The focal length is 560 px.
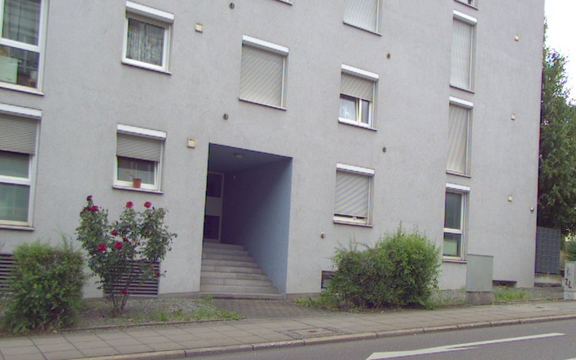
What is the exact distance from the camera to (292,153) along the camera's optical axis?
15.2m

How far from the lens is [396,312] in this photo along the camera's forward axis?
1200cm

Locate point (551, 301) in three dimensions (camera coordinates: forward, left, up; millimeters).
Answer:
(15083, -7009, -3115)

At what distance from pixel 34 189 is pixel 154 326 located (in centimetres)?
425

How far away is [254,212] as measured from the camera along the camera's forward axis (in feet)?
53.7

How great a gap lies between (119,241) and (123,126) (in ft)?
10.3

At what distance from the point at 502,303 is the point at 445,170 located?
18.1 ft

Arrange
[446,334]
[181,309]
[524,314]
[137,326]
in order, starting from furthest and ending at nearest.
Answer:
[524,314] > [181,309] > [446,334] > [137,326]

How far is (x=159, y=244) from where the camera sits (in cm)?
1053

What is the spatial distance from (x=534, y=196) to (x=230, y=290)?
13.5 metres

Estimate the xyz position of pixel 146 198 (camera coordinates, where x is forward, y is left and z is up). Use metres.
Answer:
(10.63, 2.72, -0.35)

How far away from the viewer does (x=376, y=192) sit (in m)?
16.8

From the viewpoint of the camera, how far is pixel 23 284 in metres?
8.83

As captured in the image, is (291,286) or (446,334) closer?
(446,334)

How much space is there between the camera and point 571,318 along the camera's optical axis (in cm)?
1249

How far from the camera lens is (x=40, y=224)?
11471 millimetres

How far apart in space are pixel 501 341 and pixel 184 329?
5.27m

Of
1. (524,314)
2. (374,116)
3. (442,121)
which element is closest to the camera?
(524,314)

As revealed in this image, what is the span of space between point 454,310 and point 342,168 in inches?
209

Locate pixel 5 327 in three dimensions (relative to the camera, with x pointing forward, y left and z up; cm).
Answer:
(867, 458, -229)

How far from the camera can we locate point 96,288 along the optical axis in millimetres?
11981

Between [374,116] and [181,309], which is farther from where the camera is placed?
[374,116]

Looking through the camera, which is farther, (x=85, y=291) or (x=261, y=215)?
(x=261, y=215)
